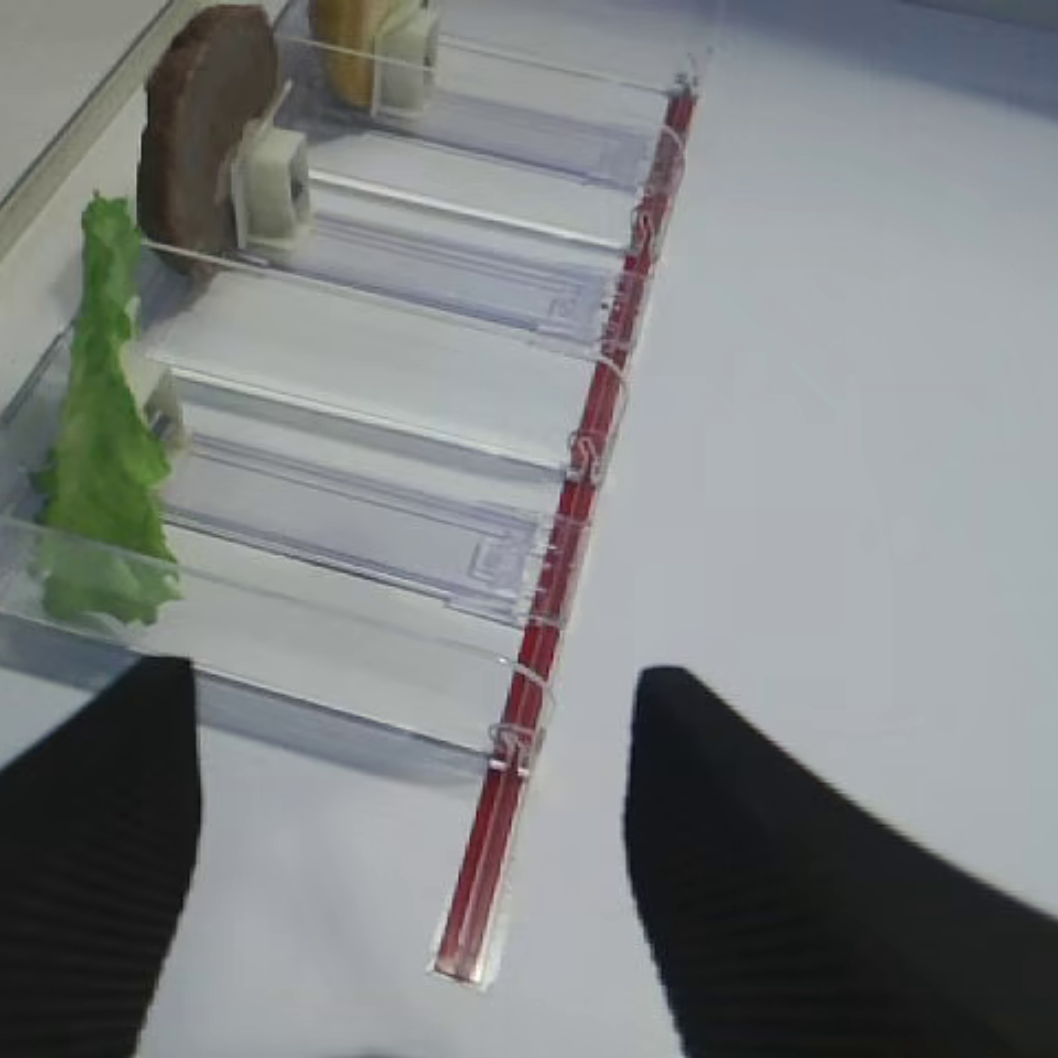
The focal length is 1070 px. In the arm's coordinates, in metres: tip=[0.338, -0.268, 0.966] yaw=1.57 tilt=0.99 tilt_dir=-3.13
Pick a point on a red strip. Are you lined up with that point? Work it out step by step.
Red strip: at (499, 805)
Going straight down, the gripper lands at: (432, 1002)
Offset right in the image ≈ 0.018 m
Offset up in the image ≈ 0.048 m
Image right, in the arm's axes = (cos(yaw), sin(yaw)) = (cos(1.57), sin(1.57)) = (0.001, 1.000)
Image up, in the arm's axes = (-sin(yaw), cos(yaw)) = (-1.000, 0.001)
Move = offset right · image right + offset up · image up = 0.018 · (0.001, 1.000) + 0.048 · (-1.000, 0.001) = (-0.048, 0.018) m
Goal = tip + move = (0.338, -0.268) + (-0.048, 0.018) = (0.290, -0.250) m
Distance to move = √((-0.048)² + 0.018²) = 0.051 m
Lined up (within 0.02 m)? 0.051 ≥ 0.02, so no
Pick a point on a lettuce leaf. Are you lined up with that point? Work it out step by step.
Lettuce leaf: at (106, 468)
Going straight down, the gripper lands at: (432, 1002)
Offset right in the image ≈ -0.081 m
Offset up in the image ≈ 0.110 m
Image right, in the arm's axes = (cos(yaw), sin(yaw)) = (cos(1.57), sin(1.57)) = (0.001, 1.000)
Image up, in the arm's axes = (-sin(yaw), cos(yaw)) = (-1.000, 0.001)
Move = offset right · image right + offset up · image up = -0.081 · (0.001, 1.000) + 0.110 · (-1.000, 0.001) = (-0.110, -0.081) m
Goal = tip + move = (0.338, -0.268) + (-0.110, -0.081) = (0.228, -0.349) m
Distance to move = √((-0.110)² + (-0.081)²) = 0.137 m
Lined up (within 0.02 m)? 0.137 ≥ 0.02, so no
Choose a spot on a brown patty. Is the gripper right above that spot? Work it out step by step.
Brown patty: at (214, 78)
Going straight down, the gripper lands at: (432, 1002)
Offset right in the image ≈ -0.068 m
Offset up in the image ≈ 0.252 m
Image right, in the arm's axes = (cos(yaw), sin(yaw)) = (cos(1.57), sin(1.57)) = (0.001, 1.000)
Image up, in the arm's axes = (-sin(yaw), cos(yaw)) = (-1.000, 0.001)
Move = offset right · image right + offset up · image up = -0.068 · (0.001, 1.000) + 0.252 · (-1.000, 0.001) = (-0.252, -0.068) m
Goal = tip + move = (0.338, -0.268) + (-0.252, -0.068) = (0.086, -0.336) m
Distance to move = √((-0.252)² + (-0.068)²) = 0.261 m
Lined up (within 0.02 m)? 0.261 ≥ 0.02, so no
